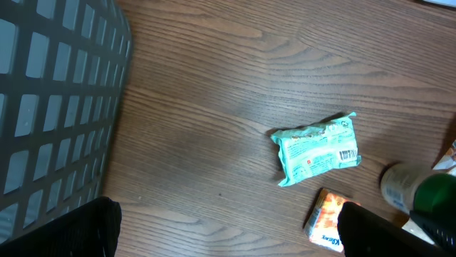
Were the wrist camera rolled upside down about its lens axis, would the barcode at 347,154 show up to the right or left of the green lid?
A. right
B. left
A. right
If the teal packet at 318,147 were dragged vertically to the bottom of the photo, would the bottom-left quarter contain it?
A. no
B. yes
A. no
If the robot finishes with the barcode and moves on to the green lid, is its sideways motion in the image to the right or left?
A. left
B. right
B. right
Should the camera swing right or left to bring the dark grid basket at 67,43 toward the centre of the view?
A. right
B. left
B. left
